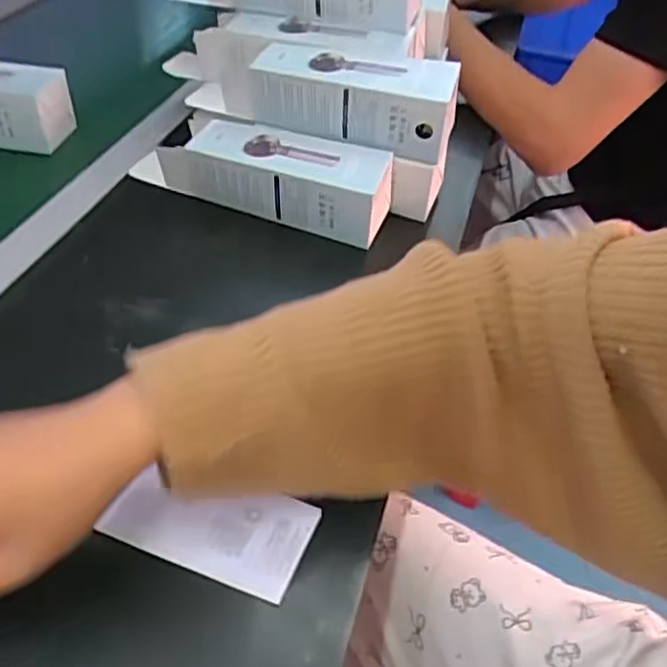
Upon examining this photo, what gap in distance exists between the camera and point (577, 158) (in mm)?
759

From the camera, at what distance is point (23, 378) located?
1.401ft

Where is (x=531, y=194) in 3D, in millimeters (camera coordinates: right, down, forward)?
(294, -206, 1020)

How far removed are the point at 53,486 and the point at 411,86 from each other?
396mm

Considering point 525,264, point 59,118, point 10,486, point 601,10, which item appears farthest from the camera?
point 601,10

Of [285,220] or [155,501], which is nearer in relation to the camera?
[155,501]

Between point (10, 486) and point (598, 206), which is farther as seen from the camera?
point (598, 206)

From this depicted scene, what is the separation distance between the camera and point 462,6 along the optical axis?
994 mm

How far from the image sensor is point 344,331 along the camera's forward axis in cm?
33.8

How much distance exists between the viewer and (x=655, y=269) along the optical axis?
29.4cm

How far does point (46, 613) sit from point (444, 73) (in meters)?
0.477

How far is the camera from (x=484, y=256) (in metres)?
0.361

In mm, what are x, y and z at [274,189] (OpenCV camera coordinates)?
(-47, -116, 554)

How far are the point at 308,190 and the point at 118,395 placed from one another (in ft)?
0.952

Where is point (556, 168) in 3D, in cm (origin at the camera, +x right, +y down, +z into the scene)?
(24.6, -18.2, 75.9)

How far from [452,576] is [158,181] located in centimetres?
41.1

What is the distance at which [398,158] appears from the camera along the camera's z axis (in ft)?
1.889

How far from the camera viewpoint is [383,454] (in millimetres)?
361

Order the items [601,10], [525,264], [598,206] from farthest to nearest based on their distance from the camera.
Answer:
1. [601,10]
2. [598,206]
3. [525,264]

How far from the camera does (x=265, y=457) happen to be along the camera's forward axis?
0.330m

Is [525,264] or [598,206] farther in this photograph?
[598,206]

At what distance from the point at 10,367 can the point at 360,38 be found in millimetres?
396

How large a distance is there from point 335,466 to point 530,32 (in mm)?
948
